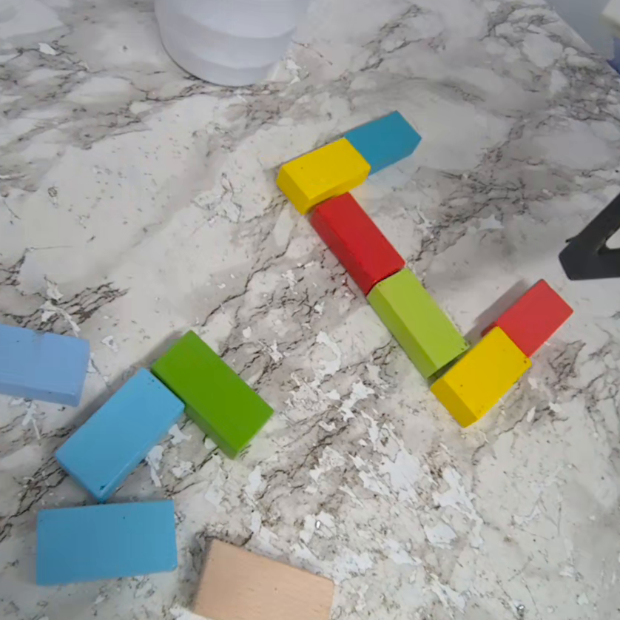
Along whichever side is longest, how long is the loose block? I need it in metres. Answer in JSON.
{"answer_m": 0.058}

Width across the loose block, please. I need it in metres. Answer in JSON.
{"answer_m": 0.031}

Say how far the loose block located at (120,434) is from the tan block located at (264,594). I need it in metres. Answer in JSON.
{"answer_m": 0.093}

